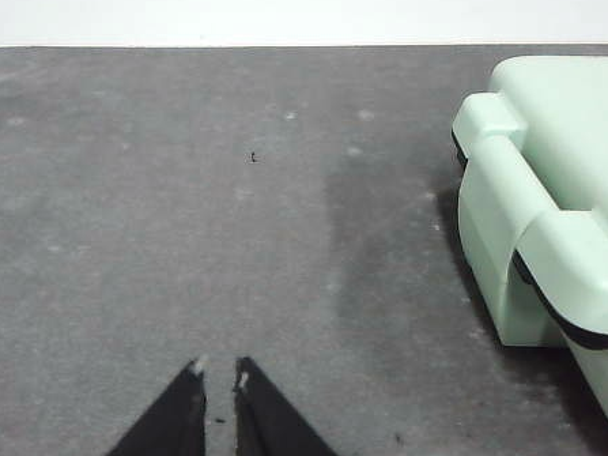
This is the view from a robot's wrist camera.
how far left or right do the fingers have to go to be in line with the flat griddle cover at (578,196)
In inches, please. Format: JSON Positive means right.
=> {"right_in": 5.6}
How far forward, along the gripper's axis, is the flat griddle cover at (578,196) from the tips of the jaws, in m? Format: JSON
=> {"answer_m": 0.133}
